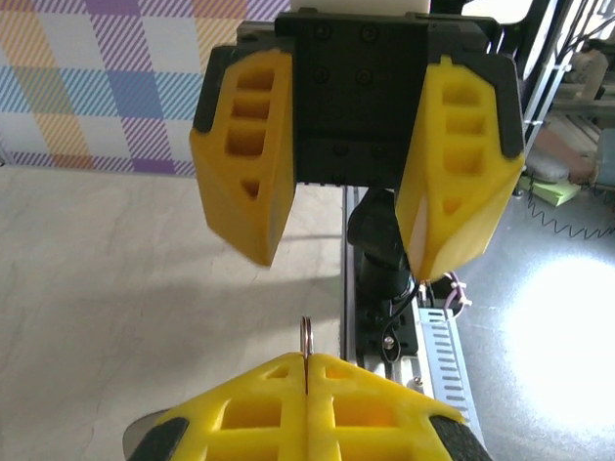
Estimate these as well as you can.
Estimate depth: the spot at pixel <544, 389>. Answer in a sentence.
The distance between the lens and the spot at pixel <544, 389> is 16.1 in.
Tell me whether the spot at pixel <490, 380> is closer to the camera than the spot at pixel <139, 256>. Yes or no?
yes
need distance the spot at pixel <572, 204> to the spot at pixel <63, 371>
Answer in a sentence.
The distance of the spot at pixel <572, 204> from the spot at pixel <63, 371> is about 30.9 in.
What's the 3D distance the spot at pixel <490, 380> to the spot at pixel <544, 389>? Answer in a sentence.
The spot at pixel <544, 389> lies at a distance from the spot at pixel <490, 380> of about 2.2 in.
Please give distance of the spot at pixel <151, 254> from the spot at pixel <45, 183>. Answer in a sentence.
Taking depth into account, the spot at pixel <151, 254> and the spot at pixel <45, 183> are 12.1 in apart.
